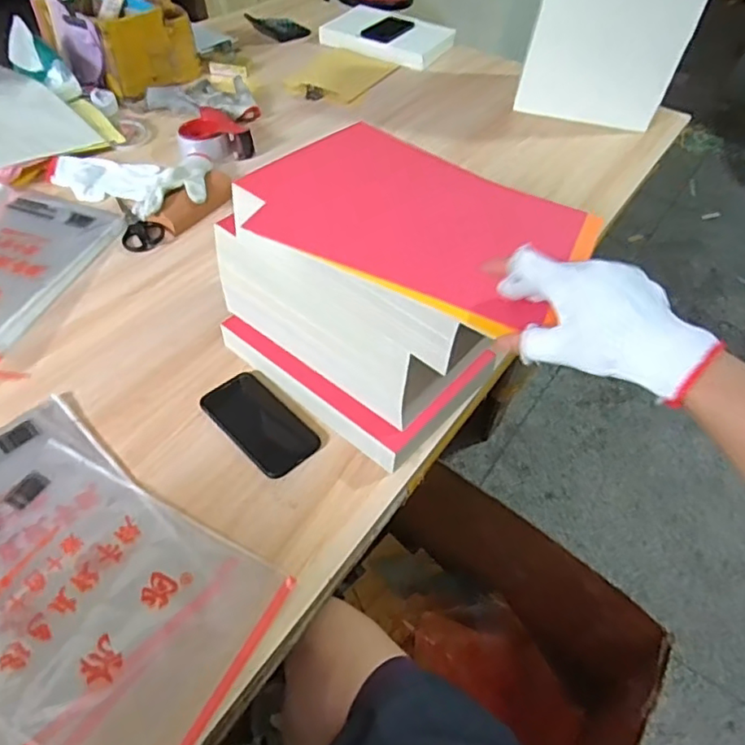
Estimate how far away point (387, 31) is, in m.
1.469
